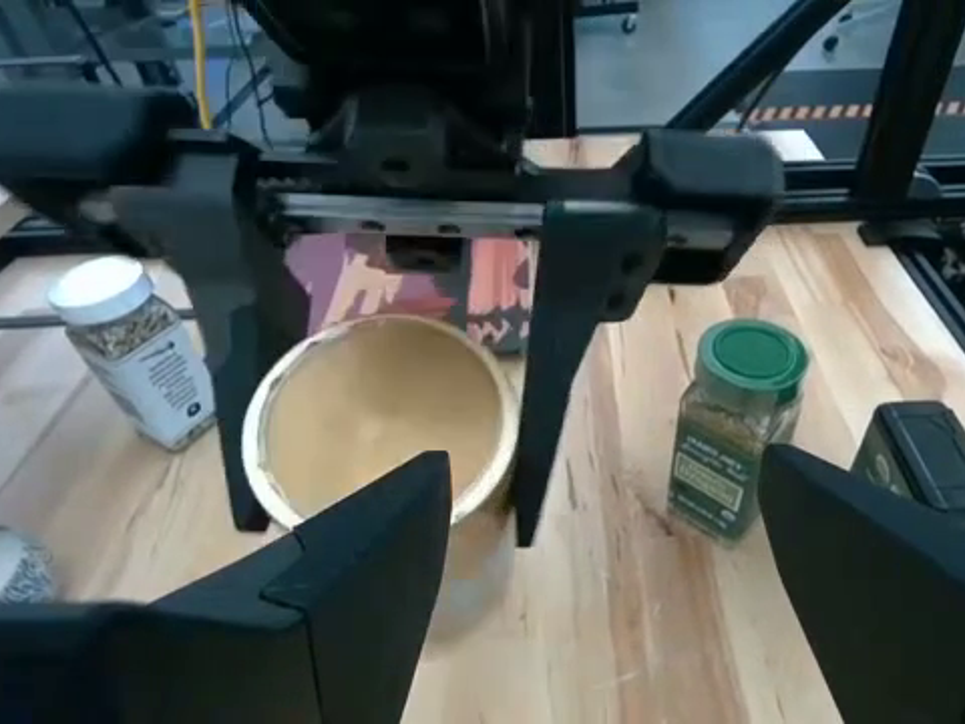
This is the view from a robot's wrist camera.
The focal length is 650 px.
Does aligning the hand with the spice jar at x=125, y=328 involve moving right?
1. Yes
2. No
2. No
How far must the fingertips go to be at the green-lidded jar at x=740, y=401?
1. 10.3 cm
2. 16.4 cm
2. 16.4 cm
What is the forward (approach-axis) distance from the jaw tips to the spice jar at x=125, y=328?
1. 21.7 cm
2. 13.9 cm
1. 21.7 cm
